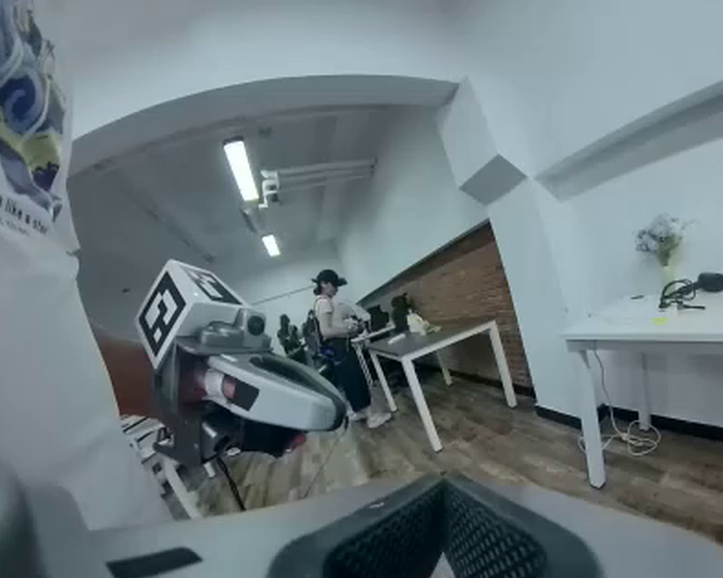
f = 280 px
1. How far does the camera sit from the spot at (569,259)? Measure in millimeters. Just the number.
1232
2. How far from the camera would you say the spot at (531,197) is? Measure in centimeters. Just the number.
130.2
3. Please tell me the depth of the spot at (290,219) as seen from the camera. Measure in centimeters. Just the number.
558.3
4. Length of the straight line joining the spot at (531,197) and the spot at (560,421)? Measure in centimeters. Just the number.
144.3
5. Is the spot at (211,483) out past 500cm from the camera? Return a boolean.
false
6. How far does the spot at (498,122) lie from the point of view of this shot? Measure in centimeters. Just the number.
130.1
